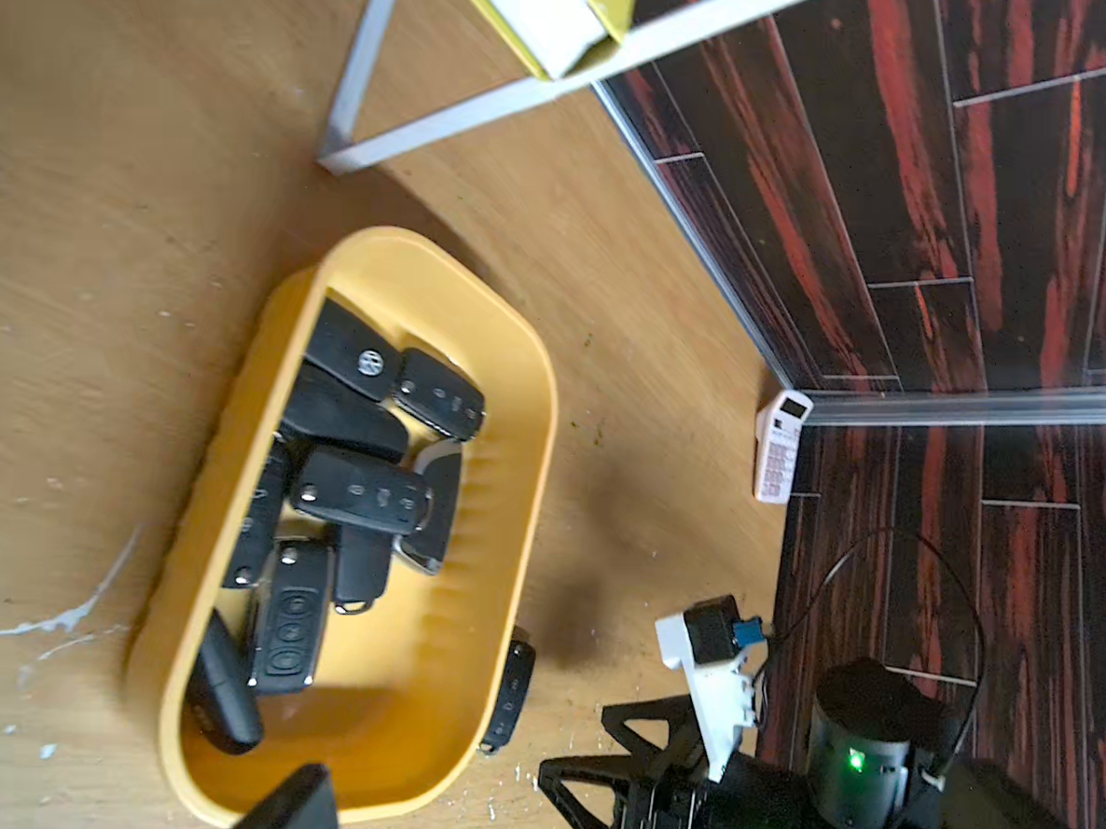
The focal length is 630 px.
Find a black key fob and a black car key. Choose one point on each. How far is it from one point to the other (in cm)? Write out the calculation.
Black key fob: pixel (420, 547), depth ≈ 37.1 cm
Black car key: pixel (433, 392), depth ≈ 37.6 cm
Gap in the image plane ≈ 8.7 cm
Depth gap = 37.6 - 37.1 = 0.5 cm
Straight-line distance = √(gap in the image plane² + depth gap²) = √(8.7² + 0.5²) = 8.7 cm
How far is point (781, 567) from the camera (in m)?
0.965
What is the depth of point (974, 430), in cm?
88.9
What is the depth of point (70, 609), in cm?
24.7
